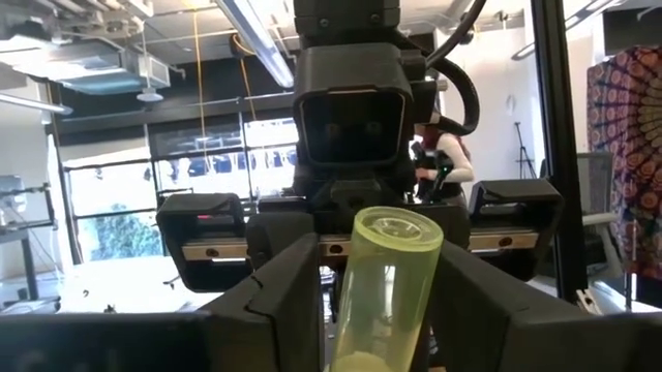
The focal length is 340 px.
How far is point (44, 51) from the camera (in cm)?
329.8
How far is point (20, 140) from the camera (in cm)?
371.2
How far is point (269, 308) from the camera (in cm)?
6.0
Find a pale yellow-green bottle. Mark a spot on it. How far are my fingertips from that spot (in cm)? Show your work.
Where the fingertips would meet: pixel (365, 247), depth ~ 11.0 cm
Pale yellow-green bottle: pixel (396, 236), depth ~ 8.5 cm
Forward = object depth - fingertip depth = 8.5 - 11.0 = -2.5 cm
Right of the fingertips ~ 0.6 cm
Down from the fingertips ~ -0.7 cm
Distance = sqrt(forward**2 + right**2 + down**2) = sqrt((-2.5)**2 + 0.6**2 + (-0.7)**2) = 2.7 cm
